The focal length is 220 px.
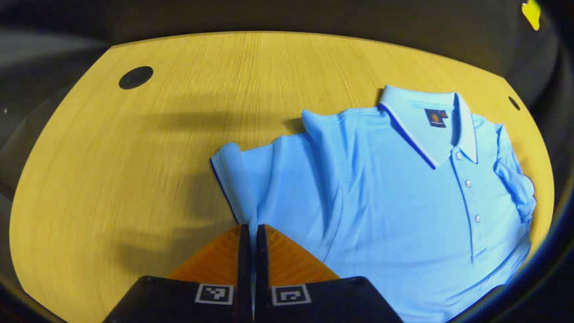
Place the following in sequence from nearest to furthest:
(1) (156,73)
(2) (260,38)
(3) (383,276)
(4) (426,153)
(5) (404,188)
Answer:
(3) (383,276), (5) (404,188), (4) (426,153), (1) (156,73), (2) (260,38)

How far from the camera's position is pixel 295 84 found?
0.237 meters

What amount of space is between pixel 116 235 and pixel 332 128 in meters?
0.223

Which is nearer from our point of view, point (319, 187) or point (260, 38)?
point (319, 187)

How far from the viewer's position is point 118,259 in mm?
122

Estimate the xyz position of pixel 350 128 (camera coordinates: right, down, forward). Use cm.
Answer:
(6.2, -3.5, 20.2)

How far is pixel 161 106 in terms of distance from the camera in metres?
0.202

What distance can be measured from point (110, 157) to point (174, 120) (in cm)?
8.3

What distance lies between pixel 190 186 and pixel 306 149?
0.105 m

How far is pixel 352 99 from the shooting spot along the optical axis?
0.233 meters

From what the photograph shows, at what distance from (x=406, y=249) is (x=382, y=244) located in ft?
0.084

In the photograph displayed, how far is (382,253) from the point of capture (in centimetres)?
14.6

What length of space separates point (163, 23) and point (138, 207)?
0.314 metres

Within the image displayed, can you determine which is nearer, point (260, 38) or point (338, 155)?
point (338, 155)

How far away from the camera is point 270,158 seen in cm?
18.5

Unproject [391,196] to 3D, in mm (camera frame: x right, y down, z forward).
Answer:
(90, 37, 169)

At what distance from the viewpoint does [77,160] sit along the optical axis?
15.3 centimetres

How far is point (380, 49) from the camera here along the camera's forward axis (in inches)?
11.94

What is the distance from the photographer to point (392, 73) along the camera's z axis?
27.2 cm

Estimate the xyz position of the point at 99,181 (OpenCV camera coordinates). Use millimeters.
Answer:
(-175, 30, 150)

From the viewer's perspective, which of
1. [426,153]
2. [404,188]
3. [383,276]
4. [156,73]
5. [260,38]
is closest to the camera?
[383,276]

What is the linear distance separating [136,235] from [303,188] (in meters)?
0.145
